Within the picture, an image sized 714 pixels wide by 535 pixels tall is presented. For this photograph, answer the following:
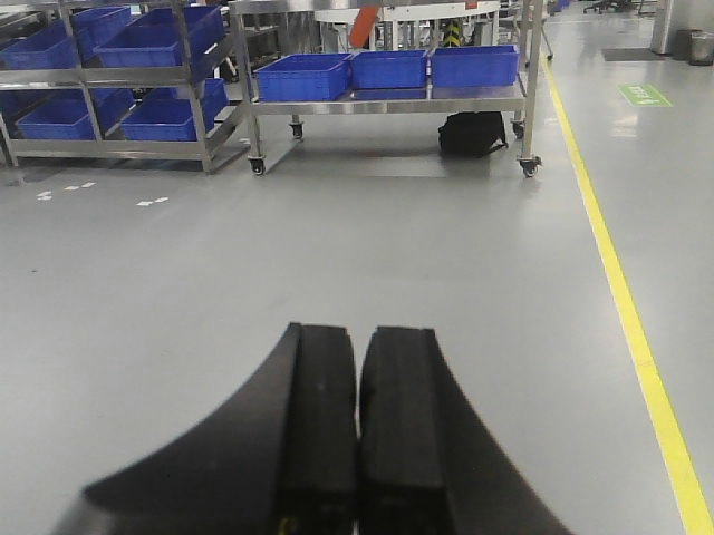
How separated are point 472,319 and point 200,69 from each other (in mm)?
2025

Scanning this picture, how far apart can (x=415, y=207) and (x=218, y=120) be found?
4.749 ft

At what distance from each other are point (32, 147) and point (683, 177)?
339.3 cm

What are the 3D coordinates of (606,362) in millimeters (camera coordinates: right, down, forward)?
(675, 315, 1454)

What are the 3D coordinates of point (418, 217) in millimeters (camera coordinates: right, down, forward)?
(299, -103, 2311)

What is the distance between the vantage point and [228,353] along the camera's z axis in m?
1.575

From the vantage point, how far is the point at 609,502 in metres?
1.098

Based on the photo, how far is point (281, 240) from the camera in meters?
2.201

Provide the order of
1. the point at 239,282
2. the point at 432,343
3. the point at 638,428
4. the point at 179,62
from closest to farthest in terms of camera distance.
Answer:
the point at 432,343, the point at 638,428, the point at 239,282, the point at 179,62

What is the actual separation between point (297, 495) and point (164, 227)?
2.441m

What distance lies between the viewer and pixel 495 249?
2.031 meters

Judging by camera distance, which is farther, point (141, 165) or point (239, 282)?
point (141, 165)

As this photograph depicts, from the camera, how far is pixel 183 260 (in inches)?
82.83

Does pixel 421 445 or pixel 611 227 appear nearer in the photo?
pixel 421 445

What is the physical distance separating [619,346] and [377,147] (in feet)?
6.422

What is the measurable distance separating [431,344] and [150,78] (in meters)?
3.000

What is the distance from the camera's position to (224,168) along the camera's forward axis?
3027 mm

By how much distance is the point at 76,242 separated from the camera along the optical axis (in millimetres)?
2298

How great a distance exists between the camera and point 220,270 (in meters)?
2.013

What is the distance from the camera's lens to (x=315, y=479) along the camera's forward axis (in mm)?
76

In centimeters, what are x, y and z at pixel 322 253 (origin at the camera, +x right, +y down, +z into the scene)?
(-9.2, 4.2, 208.2)

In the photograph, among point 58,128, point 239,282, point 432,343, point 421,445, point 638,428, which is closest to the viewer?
point 421,445

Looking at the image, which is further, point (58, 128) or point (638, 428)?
point (58, 128)
